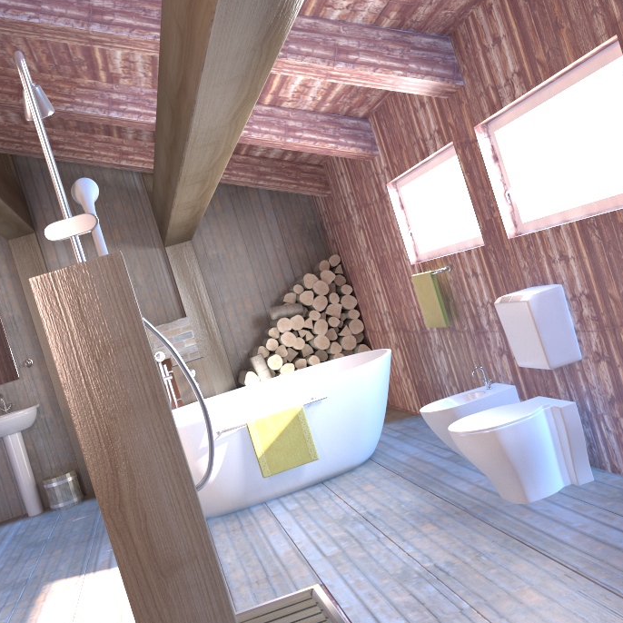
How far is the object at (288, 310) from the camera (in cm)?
733.9
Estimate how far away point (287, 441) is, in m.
4.912
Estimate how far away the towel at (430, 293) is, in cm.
514.9
